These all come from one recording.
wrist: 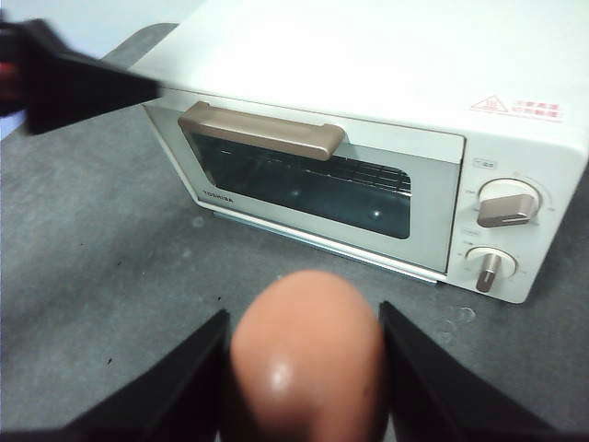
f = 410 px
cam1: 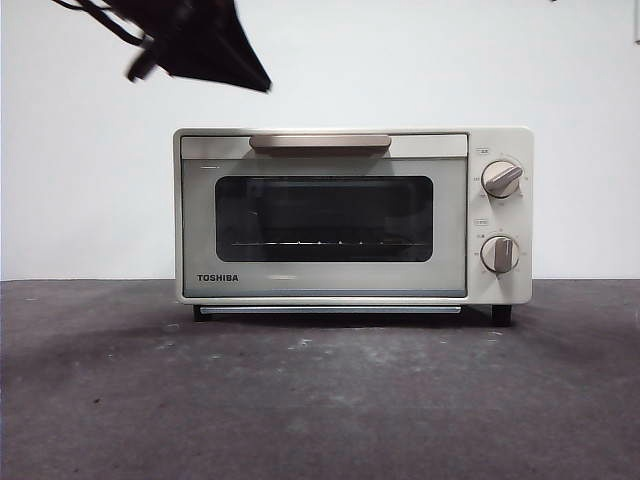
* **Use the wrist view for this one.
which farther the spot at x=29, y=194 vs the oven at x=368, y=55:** spot at x=29, y=194
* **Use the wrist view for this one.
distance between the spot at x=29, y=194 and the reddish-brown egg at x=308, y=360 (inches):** 25.8
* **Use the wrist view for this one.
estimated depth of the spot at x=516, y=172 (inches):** 9.9
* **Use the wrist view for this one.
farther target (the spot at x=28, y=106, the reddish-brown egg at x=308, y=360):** spot at x=28, y=106
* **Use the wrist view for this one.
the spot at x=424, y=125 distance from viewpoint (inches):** 10.0
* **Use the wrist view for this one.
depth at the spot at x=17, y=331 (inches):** 18.0
